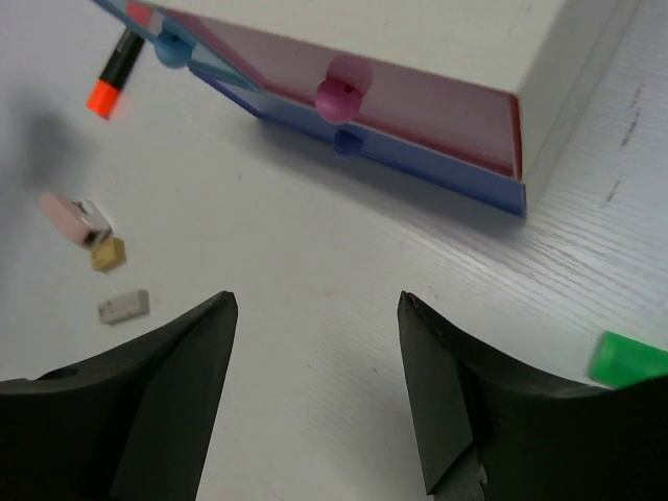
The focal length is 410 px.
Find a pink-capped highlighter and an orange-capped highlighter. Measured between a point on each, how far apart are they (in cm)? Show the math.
Pink-capped highlighter: at (77, 219), depth ≈ 38.3 cm
Orange-capped highlighter: at (117, 72), depth ≈ 41.5 cm
Difference in the image plane ≈ 15.5 cm
Depth difference = 41.5 − 38.3 = 3.2 cm
Straight-line distance = √(difference in the image plane² + depth difference²) = √(15.5² + 3.2²) = 15.8 cm
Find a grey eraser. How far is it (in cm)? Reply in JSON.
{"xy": [126, 307], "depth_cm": 36.5}
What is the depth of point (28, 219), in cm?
47.2
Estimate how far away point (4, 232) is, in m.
0.490
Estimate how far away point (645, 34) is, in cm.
22.8
